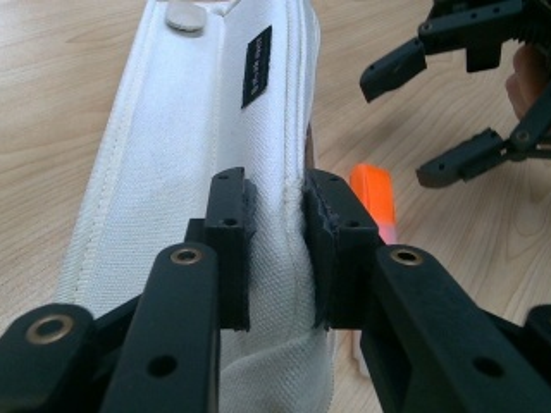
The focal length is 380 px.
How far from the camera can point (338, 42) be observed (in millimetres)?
322

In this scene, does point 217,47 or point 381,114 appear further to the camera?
point 381,114

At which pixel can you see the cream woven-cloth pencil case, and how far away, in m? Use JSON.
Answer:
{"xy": [205, 162], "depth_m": 0.187}

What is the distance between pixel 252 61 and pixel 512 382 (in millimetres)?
159

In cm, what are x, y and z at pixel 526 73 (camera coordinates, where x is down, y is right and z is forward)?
(-7.7, 14.4, 22.3)

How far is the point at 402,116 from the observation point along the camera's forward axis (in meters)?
0.29

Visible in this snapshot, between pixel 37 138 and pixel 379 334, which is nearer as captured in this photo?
pixel 379 334

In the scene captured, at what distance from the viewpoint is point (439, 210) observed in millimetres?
252

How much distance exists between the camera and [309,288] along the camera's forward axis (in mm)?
95

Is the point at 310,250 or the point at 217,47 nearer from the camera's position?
the point at 310,250

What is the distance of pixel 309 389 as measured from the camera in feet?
0.30

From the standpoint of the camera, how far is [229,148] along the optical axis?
16.3 cm

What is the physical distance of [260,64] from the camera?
6.49 inches

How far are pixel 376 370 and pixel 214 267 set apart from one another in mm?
39

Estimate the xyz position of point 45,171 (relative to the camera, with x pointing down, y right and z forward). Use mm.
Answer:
(-17, -112, 175)

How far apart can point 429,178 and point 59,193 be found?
7.23 inches

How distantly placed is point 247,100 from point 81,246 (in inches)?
3.79

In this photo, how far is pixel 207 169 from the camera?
0.608 feet
